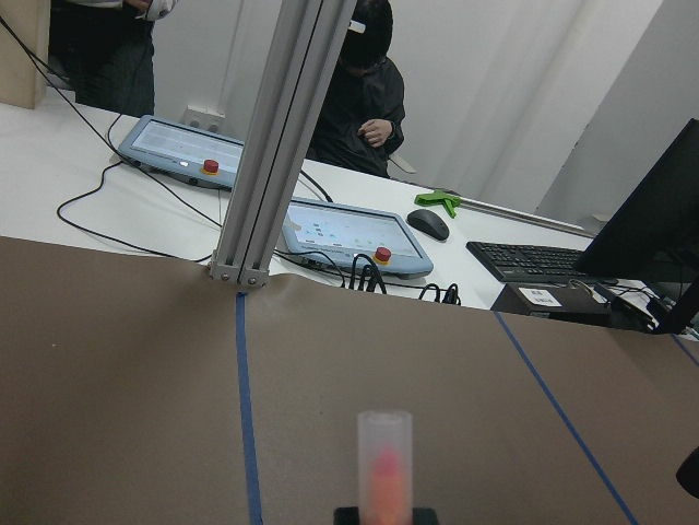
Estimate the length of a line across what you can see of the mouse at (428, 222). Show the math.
Real size ≈ 10.4 cm
Edge pixels: (410, 213), (449, 233)
Size in pixels = √((449 − 410)² + (233 − 213)²) = 44 px
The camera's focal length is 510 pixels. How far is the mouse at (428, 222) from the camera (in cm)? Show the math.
Distance from the camera = focal length × real size ÷ size in pixels = 510 × 10.4 ÷ 44 = 120.5 cm
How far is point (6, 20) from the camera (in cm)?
92.8
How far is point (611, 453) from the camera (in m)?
0.602
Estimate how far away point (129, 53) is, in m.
1.272
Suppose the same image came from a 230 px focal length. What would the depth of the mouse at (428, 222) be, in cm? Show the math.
Distance from the camera = focal length × real size ÷ size in pixels = 230 × 10.4 ÷ 44 = 54.4 cm
